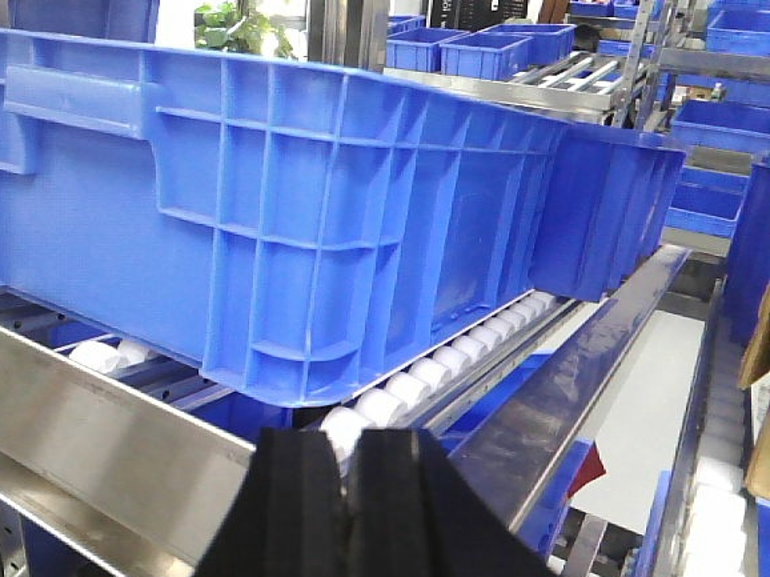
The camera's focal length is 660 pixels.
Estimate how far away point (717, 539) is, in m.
0.304
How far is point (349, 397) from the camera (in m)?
0.349
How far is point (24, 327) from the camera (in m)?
0.492
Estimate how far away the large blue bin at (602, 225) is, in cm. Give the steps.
True span ≈ 16.9 cm
Edge pixels: (584, 299), (627, 130)
Apparent span = sqrt((627 - 584)^2 + (299 - 130)^2) = 174 px
Distance = focal length * true span / apparent span = 660 * 16.9 / 174 = 64.1 cm
